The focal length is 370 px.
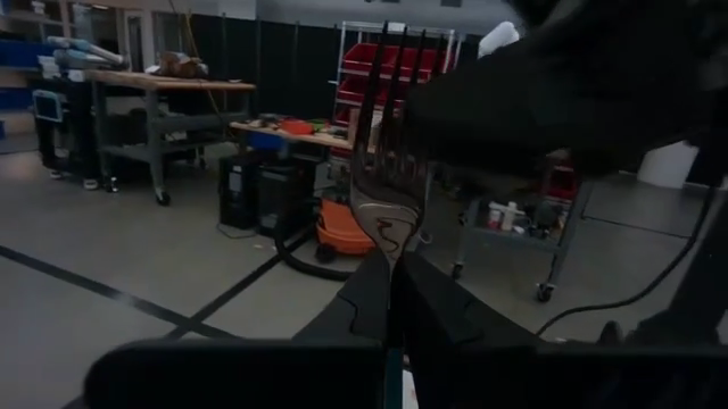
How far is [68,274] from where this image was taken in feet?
6.683

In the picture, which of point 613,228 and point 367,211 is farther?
point 613,228

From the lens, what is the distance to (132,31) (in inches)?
164.94

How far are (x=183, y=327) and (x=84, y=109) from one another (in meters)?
2.385

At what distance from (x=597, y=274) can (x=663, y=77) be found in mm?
3295

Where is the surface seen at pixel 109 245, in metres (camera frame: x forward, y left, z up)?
(2.378, 1.673, -0.250)

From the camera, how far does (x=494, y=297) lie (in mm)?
2377

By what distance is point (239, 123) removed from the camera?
2.888m

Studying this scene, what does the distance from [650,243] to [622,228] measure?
0.343 m

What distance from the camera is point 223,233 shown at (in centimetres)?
273.1

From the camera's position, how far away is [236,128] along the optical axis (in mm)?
2877

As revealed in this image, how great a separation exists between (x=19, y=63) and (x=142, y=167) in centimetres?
171.3

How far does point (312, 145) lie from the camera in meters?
2.903

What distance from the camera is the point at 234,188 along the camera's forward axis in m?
2.770

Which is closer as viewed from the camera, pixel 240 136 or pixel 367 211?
pixel 367 211

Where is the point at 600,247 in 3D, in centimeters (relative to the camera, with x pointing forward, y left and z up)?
(336.7, -215.4, -36.4)

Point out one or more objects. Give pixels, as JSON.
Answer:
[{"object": "tines", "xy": [390, 148]}]

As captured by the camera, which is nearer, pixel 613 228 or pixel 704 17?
pixel 704 17
